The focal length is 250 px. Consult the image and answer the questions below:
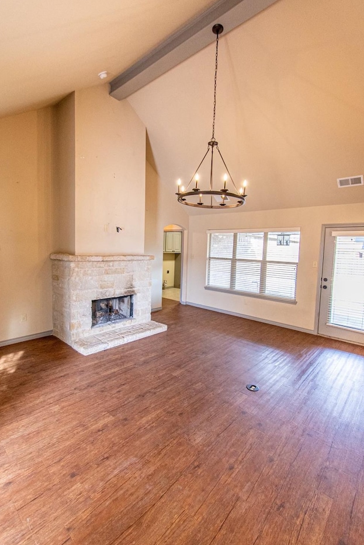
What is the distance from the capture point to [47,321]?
4436 millimetres

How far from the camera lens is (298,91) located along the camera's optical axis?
318cm

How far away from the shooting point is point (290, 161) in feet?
13.8

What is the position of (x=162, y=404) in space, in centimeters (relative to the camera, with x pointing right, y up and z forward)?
(-20, -136, 259)

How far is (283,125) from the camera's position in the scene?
3.66 metres

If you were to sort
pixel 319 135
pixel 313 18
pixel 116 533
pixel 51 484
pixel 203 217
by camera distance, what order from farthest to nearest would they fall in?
pixel 203 217, pixel 319 135, pixel 313 18, pixel 51 484, pixel 116 533

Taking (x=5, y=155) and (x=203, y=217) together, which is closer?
(x=5, y=155)

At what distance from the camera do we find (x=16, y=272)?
3973 millimetres

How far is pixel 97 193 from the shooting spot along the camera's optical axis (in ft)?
13.7

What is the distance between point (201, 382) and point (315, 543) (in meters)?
1.73

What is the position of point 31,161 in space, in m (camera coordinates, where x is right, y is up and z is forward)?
(-2.41, 1.79, 4.03)

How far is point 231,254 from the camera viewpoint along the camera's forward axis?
20.5ft

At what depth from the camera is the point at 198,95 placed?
3.78 metres

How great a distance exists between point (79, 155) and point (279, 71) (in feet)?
9.82

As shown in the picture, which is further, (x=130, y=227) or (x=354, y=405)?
(x=130, y=227)

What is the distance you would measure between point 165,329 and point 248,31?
14.7 ft

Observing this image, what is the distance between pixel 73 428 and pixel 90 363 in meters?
1.27

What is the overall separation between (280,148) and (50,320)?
16.0ft

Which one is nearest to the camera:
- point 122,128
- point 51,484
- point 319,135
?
point 51,484

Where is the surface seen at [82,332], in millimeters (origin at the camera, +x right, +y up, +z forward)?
(-1629, -983, 4119)

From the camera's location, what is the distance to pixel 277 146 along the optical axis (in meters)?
4.02

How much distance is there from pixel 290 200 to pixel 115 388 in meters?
4.52

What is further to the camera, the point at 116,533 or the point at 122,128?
the point at 122,128
